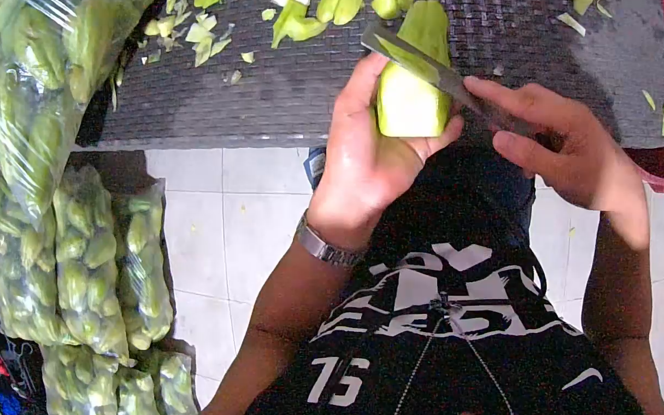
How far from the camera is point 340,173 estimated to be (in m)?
0.272

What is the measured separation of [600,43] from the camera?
10.62 inches

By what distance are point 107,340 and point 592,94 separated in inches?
50.70

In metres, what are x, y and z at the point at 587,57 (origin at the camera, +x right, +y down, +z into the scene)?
(0.295, -0.164, 0.278)

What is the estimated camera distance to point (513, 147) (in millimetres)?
228

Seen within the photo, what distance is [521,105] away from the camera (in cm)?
21.7

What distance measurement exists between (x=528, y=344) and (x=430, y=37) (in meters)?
0.266

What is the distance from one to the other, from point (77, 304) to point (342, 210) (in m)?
0.992

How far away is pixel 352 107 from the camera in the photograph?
257 mm

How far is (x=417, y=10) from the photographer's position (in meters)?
0.257

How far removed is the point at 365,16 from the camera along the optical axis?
1.098ft

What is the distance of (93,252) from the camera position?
0.856 metres

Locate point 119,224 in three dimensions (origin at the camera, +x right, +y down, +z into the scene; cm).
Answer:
(-73.3, 8.3, 99.9)

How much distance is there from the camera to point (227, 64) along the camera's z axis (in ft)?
1.218

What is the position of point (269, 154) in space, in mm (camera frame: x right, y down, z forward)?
(-210, -173, 1114)
